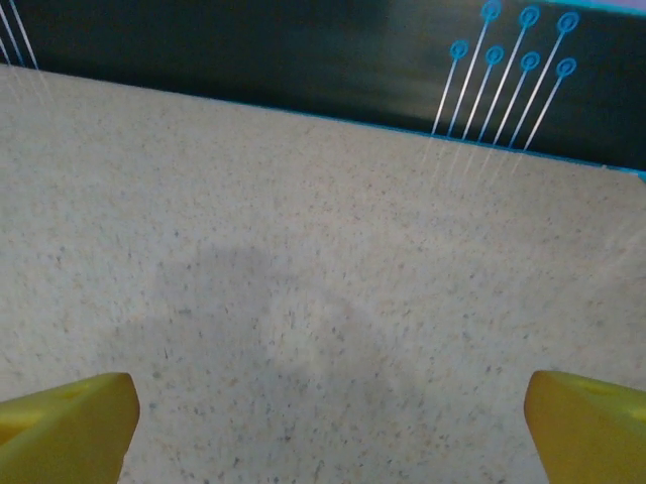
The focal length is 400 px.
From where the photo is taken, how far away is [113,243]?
0.289 meters

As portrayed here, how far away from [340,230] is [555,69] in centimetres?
29.0

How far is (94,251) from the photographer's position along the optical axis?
0.924 ft

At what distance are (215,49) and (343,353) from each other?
37.6cm

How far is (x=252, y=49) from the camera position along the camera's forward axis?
43.8 cm

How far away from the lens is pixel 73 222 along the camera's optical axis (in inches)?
11.79

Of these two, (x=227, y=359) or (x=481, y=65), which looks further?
(x=481, y=65)

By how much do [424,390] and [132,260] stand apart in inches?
8.42

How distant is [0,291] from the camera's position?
0.822 feet

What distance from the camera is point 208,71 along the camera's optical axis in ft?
1.519

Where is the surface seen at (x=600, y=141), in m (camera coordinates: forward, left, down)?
(0.442, -0.312, -0.118)

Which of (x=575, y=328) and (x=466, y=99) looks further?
(x=466, y=99)

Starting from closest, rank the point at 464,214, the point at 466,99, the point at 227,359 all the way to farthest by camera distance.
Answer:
the point at 227,359
the point at 464,214
the point at 466,99

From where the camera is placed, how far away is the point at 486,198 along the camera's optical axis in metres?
0.372

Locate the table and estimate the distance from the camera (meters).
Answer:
[303, 252], 0.300 meters

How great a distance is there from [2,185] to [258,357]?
267 mm

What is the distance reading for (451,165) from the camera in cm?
40.5

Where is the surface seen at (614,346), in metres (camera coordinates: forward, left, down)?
(0.266, -0.197, 0.068)
